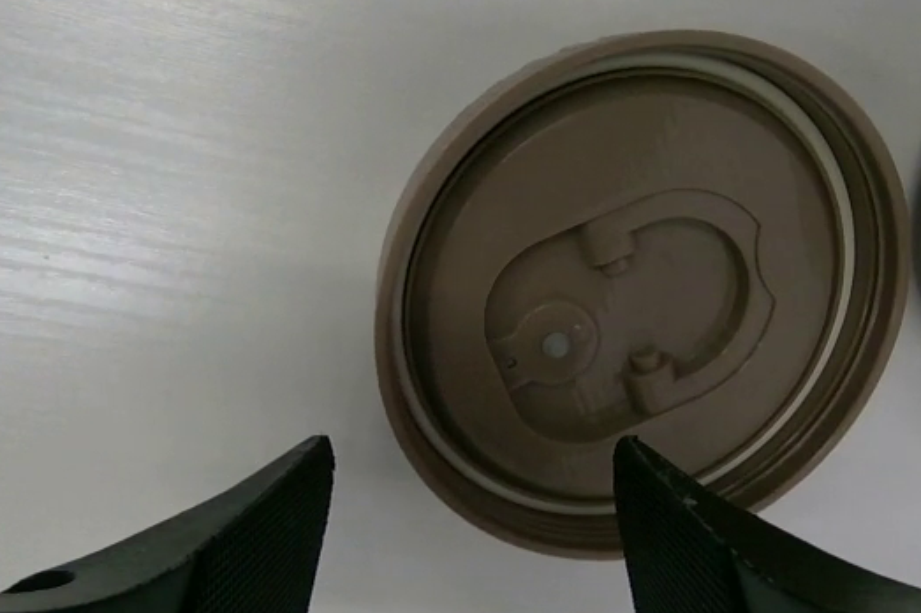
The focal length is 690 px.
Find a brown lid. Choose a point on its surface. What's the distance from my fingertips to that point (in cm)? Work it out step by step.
Where the fingertips would meet: at (466, 450), depth ≈ 14.9 cm
Brown lid: at (647, 245), depth ≈ 15.0 cm
Ahead = object depth − fingertip depth = 15.0 − 14.9 = 0.1 cm
Right of the fingertips ≈ 3.9 cm
Down from the fingertips ≈ -4.4 cm
Distance = √(ahead² + right² + down²) = √(0.1² + 3.9² + (-4.4)²) = 5.9 cm
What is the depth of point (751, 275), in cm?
15.4
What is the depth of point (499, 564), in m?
0.184
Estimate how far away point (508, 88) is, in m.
0.127
